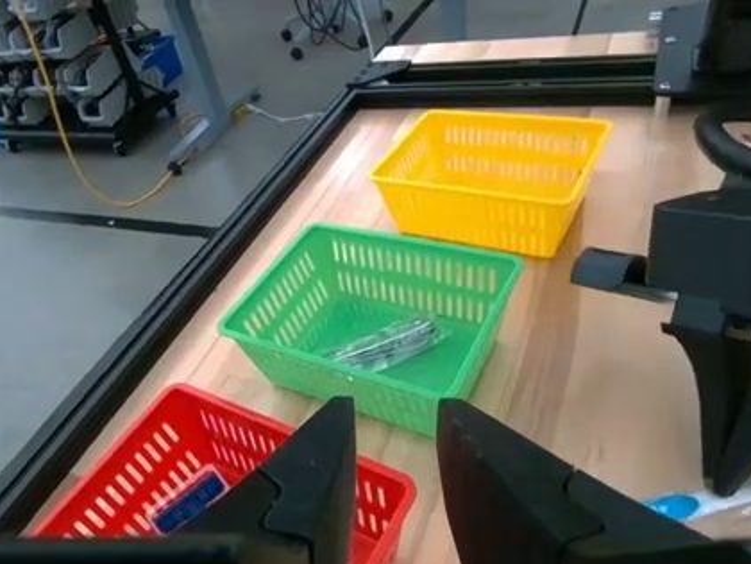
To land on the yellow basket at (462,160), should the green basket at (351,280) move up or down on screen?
up

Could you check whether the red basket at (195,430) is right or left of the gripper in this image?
left

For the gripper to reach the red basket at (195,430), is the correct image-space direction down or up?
down

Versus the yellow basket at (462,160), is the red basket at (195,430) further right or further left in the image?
left

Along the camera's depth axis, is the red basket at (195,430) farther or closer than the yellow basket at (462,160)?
closer

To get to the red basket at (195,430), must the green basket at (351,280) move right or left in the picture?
left

